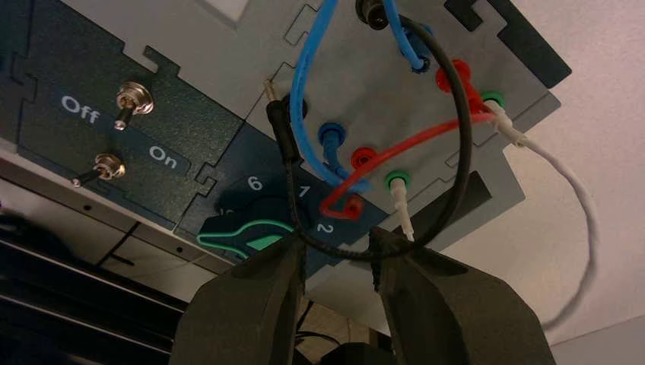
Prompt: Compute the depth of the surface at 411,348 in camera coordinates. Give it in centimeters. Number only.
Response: 10

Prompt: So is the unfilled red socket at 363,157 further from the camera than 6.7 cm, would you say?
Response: Yes

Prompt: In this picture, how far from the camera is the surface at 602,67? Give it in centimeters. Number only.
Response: 21

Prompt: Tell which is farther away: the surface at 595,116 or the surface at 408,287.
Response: surface at 595,116

